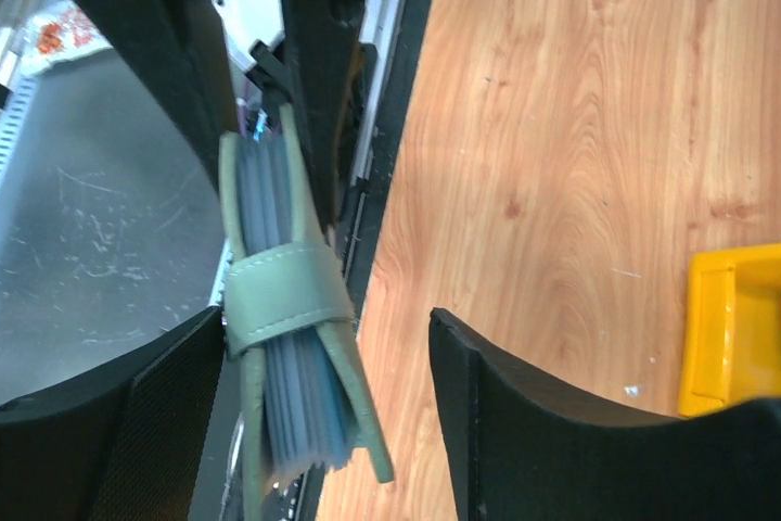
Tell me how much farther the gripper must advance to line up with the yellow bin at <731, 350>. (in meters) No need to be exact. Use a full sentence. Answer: Ignoring sideways offset, the yellow bin at <731, 350> is ahead of the fingertips along the gripper's axis by 0.07 meters.
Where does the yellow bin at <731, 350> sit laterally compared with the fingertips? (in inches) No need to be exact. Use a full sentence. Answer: The side-to-side move that centers the gripper on the yellow bin at <731, 350> is 10 inches to the right.
